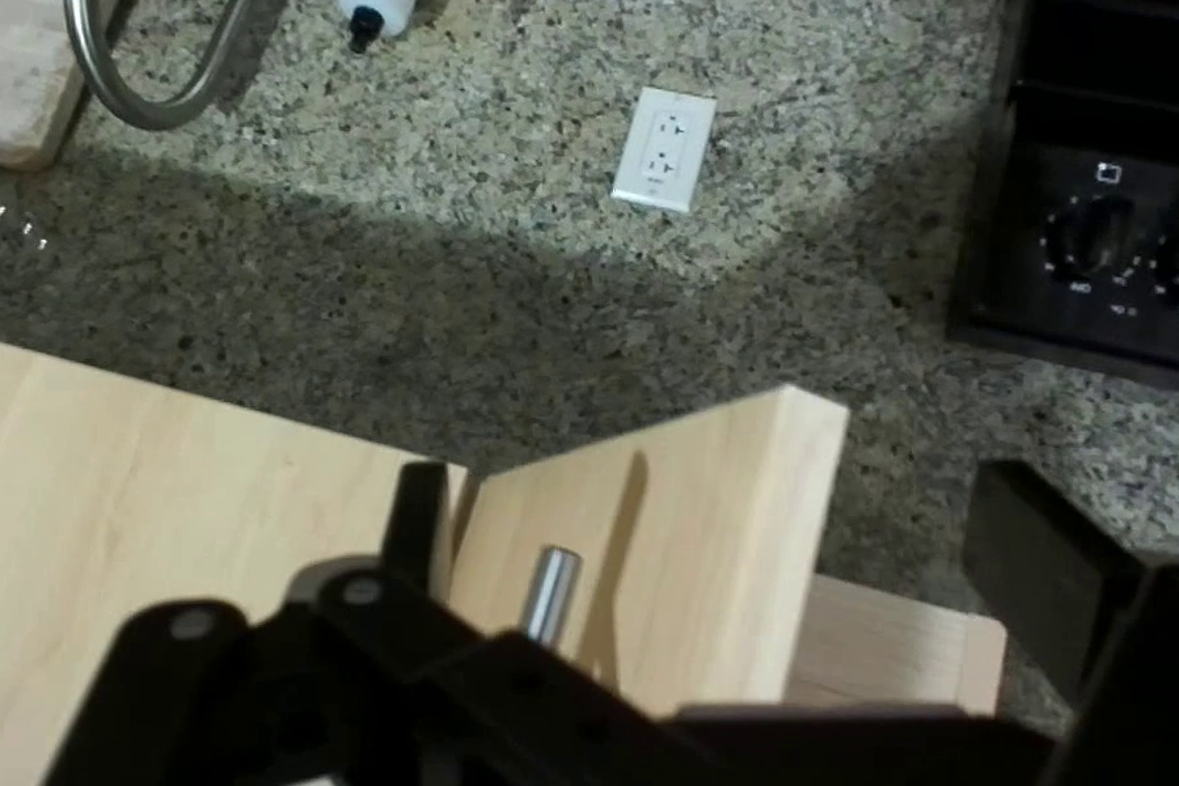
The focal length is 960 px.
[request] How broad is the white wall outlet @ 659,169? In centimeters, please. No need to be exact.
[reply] 7
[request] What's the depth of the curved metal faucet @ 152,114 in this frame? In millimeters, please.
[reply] 770
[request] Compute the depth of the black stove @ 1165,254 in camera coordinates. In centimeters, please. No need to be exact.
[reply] 66
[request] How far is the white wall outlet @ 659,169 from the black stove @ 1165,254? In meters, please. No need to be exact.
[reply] 0.38
